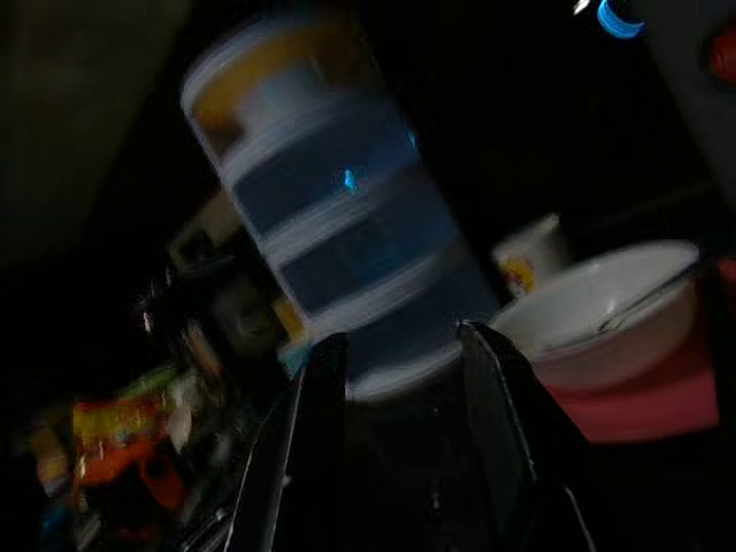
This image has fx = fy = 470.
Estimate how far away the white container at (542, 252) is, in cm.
53.8
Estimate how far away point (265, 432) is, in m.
0.076
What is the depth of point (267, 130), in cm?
51.4
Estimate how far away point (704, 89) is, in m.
0.323
